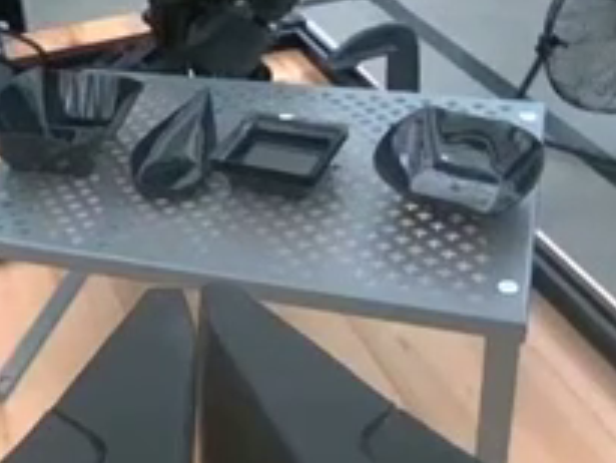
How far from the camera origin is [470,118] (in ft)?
1.88

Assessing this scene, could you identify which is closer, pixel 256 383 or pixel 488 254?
pixel 256 383

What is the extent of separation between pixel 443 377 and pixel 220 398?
56.9 cm

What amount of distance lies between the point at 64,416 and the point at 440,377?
58.6 cm

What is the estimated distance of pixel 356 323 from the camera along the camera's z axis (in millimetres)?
686

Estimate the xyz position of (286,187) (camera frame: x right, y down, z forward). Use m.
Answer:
(-0.014, -0.025, 0.555)

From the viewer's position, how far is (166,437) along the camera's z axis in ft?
0.23

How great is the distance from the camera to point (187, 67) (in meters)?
0.81

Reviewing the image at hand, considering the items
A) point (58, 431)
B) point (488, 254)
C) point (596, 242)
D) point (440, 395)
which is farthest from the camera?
point (596, 242)

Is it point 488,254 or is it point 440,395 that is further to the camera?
point 440,395

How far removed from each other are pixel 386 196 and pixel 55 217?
0.18m

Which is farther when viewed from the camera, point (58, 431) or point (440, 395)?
point (440, 395)

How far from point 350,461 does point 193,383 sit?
0.68 inches

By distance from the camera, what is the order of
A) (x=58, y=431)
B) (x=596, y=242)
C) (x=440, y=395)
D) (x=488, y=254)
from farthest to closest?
(x=596, y=242)
(x=440, y=395)
(x=488, y=254)
(x=58, y=431)

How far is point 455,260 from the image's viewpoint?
1.672 ft

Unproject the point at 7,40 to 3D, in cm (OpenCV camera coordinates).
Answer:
(-34.2, -21.7, 107.1)

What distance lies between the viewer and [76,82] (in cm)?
60.4

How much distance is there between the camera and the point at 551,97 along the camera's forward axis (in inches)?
102.39

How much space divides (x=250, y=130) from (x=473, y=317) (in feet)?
0.59

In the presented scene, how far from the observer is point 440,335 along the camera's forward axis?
2.216ft

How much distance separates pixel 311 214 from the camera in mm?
540

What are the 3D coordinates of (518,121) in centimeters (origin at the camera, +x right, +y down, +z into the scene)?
(11.6, -6.3, 59.0)

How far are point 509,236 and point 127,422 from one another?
465 millimetres
